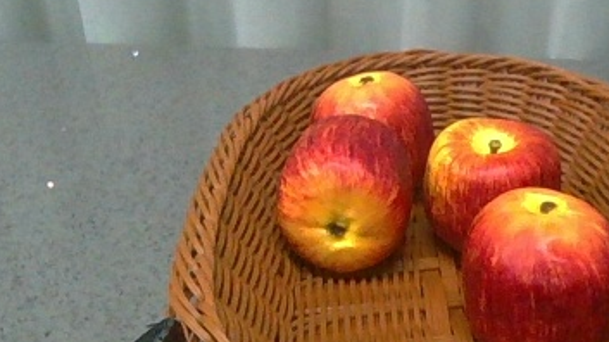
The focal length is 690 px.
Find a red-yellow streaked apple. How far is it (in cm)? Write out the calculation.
Position in the image: (344, 190)
Edge pixels: (345, 116), (345, 272)
Apparent size = 272 - 116 = 156 px
Real size: about 7.5 cm
Depth = focal length * real size / apparent size = 690 * 7.5 / 156 = 33.2 cm
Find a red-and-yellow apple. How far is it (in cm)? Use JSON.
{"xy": [544, 259], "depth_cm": 25.9}
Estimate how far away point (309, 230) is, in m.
0.321
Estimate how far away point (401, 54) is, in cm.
46.4
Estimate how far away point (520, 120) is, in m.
0.448
